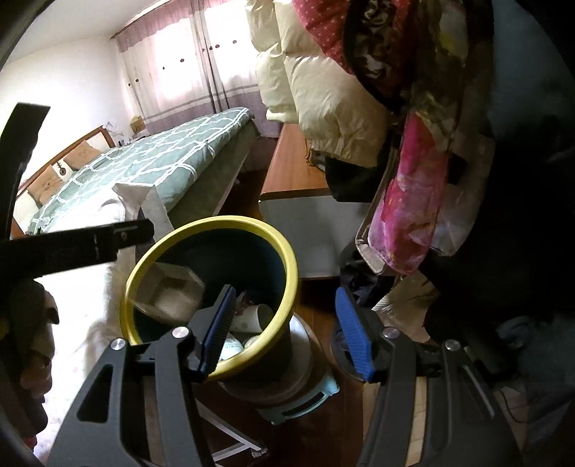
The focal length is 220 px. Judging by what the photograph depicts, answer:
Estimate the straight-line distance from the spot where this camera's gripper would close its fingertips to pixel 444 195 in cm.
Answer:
14.5

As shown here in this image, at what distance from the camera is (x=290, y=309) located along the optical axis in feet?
0.651

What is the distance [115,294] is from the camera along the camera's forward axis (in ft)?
0.679

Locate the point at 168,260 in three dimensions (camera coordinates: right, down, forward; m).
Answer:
(-0.182, 0.039, 0.310)

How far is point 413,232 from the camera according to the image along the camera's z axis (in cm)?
16.5

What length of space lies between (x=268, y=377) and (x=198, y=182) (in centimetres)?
97.1

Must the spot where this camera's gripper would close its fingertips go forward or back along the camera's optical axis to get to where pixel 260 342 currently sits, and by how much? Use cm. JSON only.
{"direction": "forward", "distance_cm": 4.6}

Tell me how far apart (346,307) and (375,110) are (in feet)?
0.588

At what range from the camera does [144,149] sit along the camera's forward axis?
1.579 metres

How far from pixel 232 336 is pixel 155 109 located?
3490 millimetres

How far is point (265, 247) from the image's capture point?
0.300m

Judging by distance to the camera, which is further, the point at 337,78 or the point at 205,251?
the point at 205,251

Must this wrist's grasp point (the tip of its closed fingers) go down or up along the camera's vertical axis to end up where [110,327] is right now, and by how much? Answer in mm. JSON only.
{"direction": "down", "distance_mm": 58}

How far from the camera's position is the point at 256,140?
6.785ft

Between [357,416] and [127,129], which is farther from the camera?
[127,129]

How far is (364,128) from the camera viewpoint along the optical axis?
0.617ft

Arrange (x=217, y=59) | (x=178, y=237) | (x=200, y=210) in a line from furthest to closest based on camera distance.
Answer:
(x=217, y=59) → (x=200, y=210) → (x=178, y=237)

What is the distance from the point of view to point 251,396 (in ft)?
1.173

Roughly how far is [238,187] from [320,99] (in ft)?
6.243

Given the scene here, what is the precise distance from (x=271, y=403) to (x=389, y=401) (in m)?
0.457

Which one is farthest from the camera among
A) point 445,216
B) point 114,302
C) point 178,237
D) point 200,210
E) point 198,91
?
point 198,91

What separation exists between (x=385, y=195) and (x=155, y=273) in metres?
0.320

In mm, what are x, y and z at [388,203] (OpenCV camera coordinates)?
(91, -28, 177)

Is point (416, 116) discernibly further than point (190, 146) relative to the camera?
No

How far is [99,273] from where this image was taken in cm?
20.6

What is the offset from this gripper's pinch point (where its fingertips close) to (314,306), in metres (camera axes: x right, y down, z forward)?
(0.124, 0.263, 0.761)

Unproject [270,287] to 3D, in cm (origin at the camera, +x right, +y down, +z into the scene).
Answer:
(-2.2, 8.1, 33.9)
